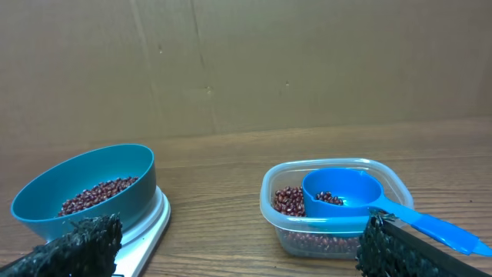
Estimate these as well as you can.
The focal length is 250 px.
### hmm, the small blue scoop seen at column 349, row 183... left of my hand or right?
right

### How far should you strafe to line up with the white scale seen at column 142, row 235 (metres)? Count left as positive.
+0.133

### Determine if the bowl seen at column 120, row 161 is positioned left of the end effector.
yep

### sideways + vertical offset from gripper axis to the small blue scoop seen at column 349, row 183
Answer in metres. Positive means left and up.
(-0.134, -0.116)

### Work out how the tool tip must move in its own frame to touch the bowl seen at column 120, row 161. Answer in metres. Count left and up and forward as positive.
(+0.201, -0.130, +0.275)

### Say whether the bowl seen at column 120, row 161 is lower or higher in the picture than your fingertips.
higher

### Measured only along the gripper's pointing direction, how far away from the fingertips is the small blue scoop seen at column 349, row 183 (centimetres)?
19.5

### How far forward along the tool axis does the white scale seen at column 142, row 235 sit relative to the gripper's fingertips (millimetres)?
168

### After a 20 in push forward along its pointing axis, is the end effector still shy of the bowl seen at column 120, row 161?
nope

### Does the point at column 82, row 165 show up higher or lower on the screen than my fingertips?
higher

